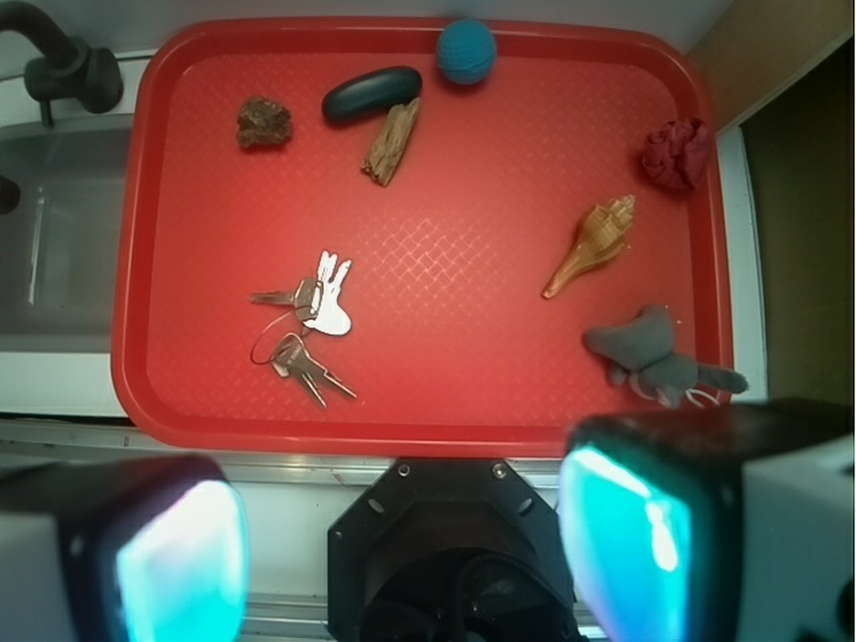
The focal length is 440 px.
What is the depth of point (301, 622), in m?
0.294
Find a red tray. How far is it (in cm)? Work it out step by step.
Pixel: (147, 387)
Endpoints: (122, 233), (724, 241)
Apparent span = √((724 − 122)² + (241 − 233)²) = 602 px
Actual span ≈ 42.3 cm
Distance = focal length × actual span ÷ apparent span = 440 × 42.3 ÷ 602 = 30.9 cm
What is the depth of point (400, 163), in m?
0.315
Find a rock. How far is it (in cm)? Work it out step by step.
Pixel: (265, 122)
Endpoints: (237, 123), (292, 123)
Apparent span = 292 − 237 = 55 px
Actual span ≈ 3.8 cm
Distance = focal length × actual span ÷ apparent span = 440 × 3.8 ÷ 55 = 30.4 cm
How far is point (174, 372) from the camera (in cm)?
30.1
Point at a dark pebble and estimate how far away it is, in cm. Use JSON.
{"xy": [369, 94], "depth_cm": 30.1}
